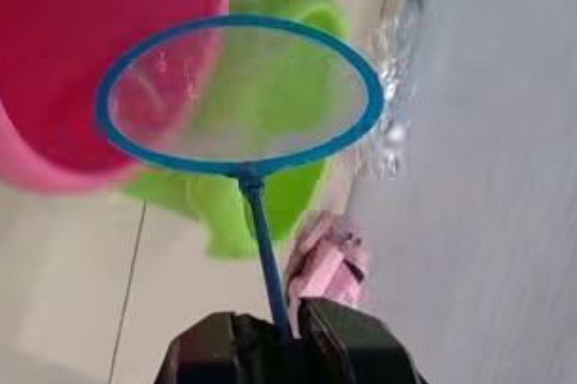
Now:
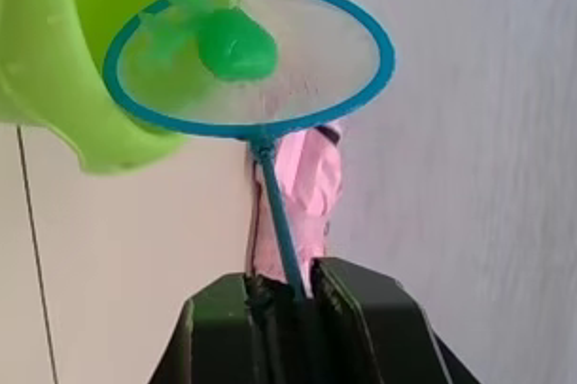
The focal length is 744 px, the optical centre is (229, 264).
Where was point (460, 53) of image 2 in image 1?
[474, 238]
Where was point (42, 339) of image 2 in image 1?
[103, 359]
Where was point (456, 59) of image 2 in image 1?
[470, 242]
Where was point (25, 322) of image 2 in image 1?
[98, 342]
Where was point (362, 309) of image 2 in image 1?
on the gripper
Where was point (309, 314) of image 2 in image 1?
on the gripper
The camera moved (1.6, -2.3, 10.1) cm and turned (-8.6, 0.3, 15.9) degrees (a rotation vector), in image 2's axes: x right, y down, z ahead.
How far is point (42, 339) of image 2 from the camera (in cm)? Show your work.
Same point in image 1: (103, 359)
Lens distortion: small
Without the rotation = (103, 359) rotated by (8.6, -0.3, -15.9) degrees = (116, 279)
Parallax in x = 116 - 42 = 74 px
Pixels from centre = 116 - 229 = -113 px
Depth = (focal length * move right - pixels from centre * move ahead) / parallax = (744 * 1.6 - (-113) * 10.1) / 74 = (1190.4 - (-1141.3)) / 74 = 2331.7 / 74 = 31.5 cm
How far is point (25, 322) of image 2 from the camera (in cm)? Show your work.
Same point in image 1: (98, 342)
Lens distortion: small
Without the rotation = (98, 342) rotated by (8.6, -0.3, -15.9) degrees = (106, 265)
Parallax in x = 106 - 25 = 81 px
Pixels from centre = 106 - 229 = -123 px
Depth = (focal length * move right - pixels from centre * move ahead) / parallax = (744 * 1.6 - (-123) * 10.1) / 81 = (1190.4 - (-1242.3)) / 81 = 2432.7 / 81 = 30.0 cm
